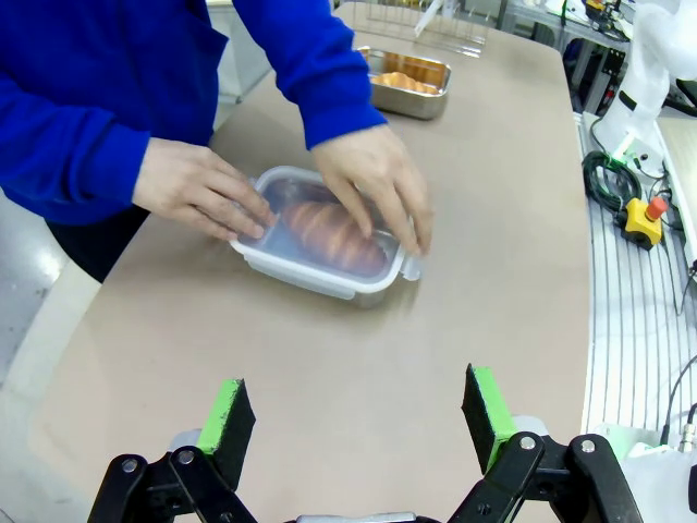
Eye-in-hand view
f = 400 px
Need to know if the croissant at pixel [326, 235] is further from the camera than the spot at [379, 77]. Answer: nope
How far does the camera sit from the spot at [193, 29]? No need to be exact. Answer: around 0.45 m
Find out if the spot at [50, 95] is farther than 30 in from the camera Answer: nope
